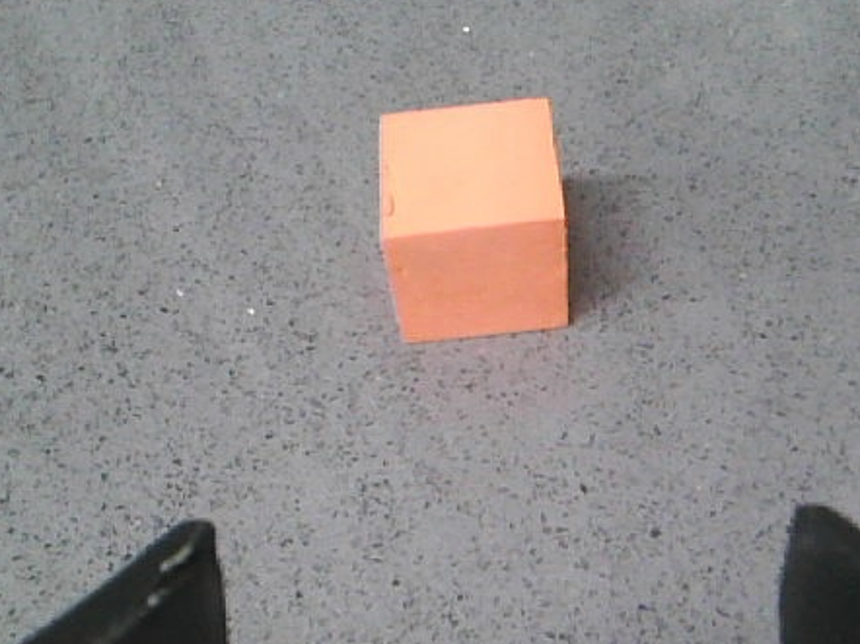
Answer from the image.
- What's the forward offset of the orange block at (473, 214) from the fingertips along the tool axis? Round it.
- 20 centimeters from the fingertips.
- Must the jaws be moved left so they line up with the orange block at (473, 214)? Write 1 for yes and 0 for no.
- 1
